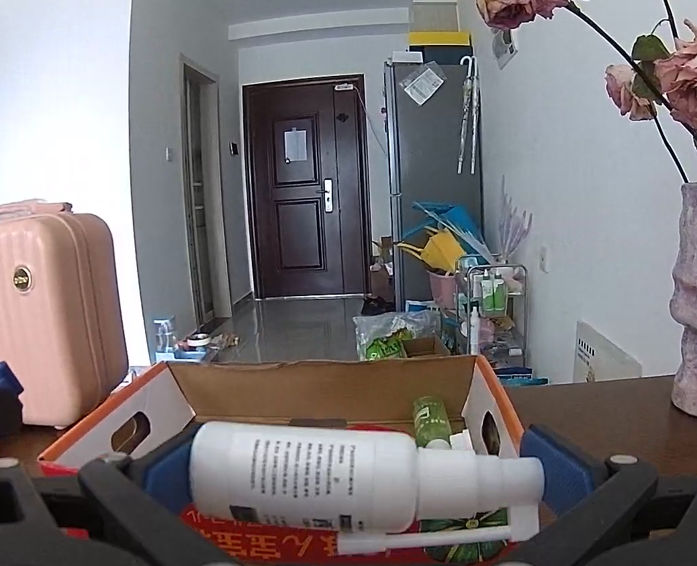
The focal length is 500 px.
Compared with the white spray bottle located at x=300, y=471, is the green bottle located at x=431, y=418 closer to the camera? Yes or no? -> no
What depth would a depth sensor at the camera report for the spot at pixel x=222, y=78? Report lengths in cm. Use a full sentence. -> The spot at pixel x=222, y=78 is at a depth of 412.9 centimeters.
Find the distance between the white spray bottle located at x=300, y=471 and the green bottle located at x=431, y=418. Report lengths in cm. Use a full sentence. -> From the white spray bottle located at x=300, y=471 to the green bottle located at x=431, y=418 it is 33.2 centimeters.
What is the depth value of the spot at pixel x=119, y=379? Report lengths in cm. Use a full sentence. -> From the viewpoint of this photo, the spot at pixel x=119, y=379 is 55.7 centimeters away.
how far between the spot at pixel x=119, y=379 and the spot at pixel x=72, y=165
Report lengths in cm. Use a full sentence. -> The distance from the spot at pixel x=119, y=379 to the spot at pixel x=72, y=165 is 256.2 centimeters.
How far is the spot at pixel x=56, y=503 to the spot at pixel x=246, y=493? Report lengths in cm. Use a full sentence. -> Between the spot at pixel x=56, y=503 and the spot at pixel x=246, y=493, the distance is 4.6 centimeters.
